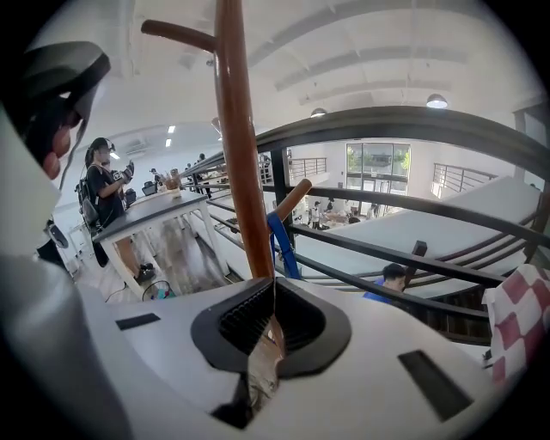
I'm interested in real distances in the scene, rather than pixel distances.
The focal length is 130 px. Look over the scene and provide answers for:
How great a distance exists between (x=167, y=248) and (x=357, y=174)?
284.38 inches

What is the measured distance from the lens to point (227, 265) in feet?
3.540

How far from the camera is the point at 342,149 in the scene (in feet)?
17.913

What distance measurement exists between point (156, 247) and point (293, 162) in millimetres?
5138

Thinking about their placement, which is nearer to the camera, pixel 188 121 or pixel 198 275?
pixel 198 275

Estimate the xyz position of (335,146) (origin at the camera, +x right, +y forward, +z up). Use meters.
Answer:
(2.873, 5.596, 3.424)

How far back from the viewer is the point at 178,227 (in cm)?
219.7

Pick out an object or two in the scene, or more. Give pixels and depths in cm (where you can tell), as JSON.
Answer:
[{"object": "coat rack", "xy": [237, 128], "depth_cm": 9.6}, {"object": "blue strap", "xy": [282, 245]}]

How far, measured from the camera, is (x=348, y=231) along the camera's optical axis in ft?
5.935

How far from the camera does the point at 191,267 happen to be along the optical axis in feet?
3.980

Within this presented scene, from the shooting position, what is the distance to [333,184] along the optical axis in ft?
21.224

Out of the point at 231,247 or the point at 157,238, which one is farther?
the point at 157,238

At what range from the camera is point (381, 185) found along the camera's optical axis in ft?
16.273

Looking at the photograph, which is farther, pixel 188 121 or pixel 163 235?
pixel 188 121

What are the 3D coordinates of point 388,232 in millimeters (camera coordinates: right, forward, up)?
(1540, 1475, -218)

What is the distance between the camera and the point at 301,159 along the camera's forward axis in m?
5.165

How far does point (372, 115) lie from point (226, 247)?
1449 millimetres

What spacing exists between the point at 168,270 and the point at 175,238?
826 millimetres
